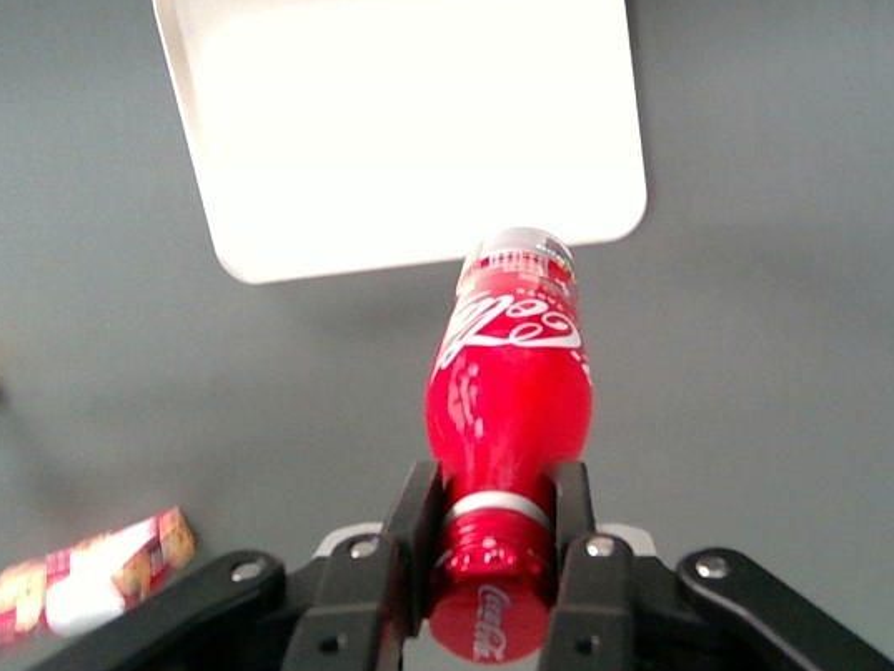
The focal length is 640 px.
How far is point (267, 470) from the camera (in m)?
0.595
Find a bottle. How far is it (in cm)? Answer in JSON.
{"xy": [510, 392], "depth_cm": 15.5}
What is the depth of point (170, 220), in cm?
56.1
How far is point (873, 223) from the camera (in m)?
0.496
